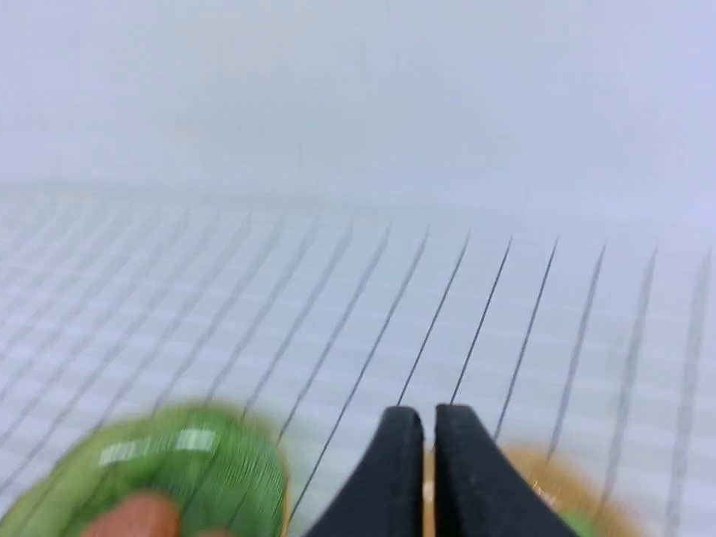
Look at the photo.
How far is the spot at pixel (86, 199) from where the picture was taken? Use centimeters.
103.4 cm

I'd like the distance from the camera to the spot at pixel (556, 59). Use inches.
23.4 in

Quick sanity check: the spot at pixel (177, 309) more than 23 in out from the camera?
Yes

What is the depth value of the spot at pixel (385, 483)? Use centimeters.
8.8 cm

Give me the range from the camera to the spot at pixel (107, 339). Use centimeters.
78.8 cm

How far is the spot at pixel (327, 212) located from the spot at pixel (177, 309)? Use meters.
0.210 m

